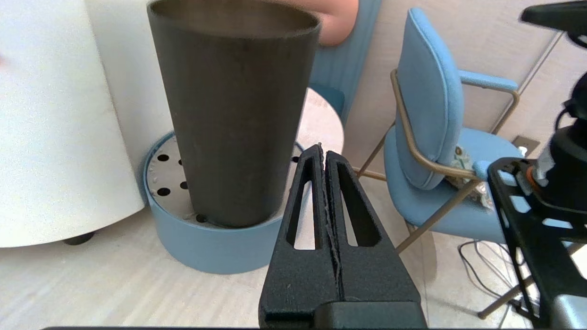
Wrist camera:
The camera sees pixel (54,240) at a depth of 0.23 metres.
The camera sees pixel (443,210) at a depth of 0.72 metres.
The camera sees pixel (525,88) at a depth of 1.11 metres.
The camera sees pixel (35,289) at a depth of 0.21 metres.
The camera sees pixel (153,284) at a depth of 0.22 metres.
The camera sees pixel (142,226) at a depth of 0.26 metres.
